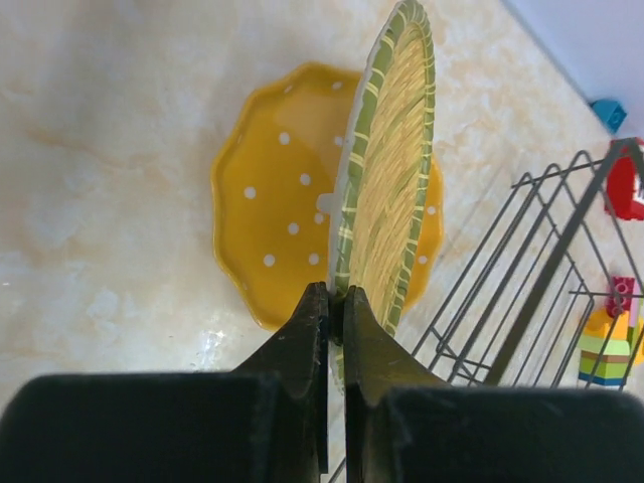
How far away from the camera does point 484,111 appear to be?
0.419 m

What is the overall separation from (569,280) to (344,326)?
512 mm

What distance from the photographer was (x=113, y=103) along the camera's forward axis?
24.3 centimetres

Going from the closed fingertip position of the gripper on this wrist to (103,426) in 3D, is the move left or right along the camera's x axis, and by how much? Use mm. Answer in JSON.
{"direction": "left", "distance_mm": 21}

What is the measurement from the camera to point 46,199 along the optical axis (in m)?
0.228

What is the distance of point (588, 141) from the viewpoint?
53.5 centimetres

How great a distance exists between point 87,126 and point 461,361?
1.175 ft

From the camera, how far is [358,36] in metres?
0.332

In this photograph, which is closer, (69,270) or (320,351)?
(320,351)

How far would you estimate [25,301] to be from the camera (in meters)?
0.225

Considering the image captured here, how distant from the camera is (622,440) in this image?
30mm

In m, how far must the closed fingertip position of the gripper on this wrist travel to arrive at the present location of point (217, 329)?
0.154

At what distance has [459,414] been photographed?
0.032 metres

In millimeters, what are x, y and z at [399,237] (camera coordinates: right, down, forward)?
(44, -2, 243)

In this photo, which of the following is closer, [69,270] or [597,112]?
[69,270]

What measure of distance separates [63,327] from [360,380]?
219 mm

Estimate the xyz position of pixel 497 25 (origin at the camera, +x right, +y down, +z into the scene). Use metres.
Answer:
(0.176, -0.216, 0.426)

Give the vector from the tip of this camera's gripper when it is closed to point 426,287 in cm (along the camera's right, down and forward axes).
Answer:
(8.8, 2.1, 23.4)

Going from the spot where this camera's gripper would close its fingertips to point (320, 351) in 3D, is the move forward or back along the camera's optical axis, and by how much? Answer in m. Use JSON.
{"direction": "back", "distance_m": 0.059}

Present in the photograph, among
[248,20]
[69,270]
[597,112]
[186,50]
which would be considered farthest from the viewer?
[597,112]

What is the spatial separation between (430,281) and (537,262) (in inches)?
6.93

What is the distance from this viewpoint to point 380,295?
0.777ft

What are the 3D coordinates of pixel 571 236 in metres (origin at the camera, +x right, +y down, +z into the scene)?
(0.176, -0.003, 0.299)

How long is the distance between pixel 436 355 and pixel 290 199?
0.207 meters

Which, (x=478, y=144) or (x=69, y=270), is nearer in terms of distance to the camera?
(x=69, y=270)

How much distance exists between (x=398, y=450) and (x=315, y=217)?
0.275 meters

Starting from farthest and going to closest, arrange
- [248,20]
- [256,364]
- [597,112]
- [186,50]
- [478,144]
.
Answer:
1. [597,112]
2. [478,144]
3. [248,20]
4. [186,50]
5. [256,364]
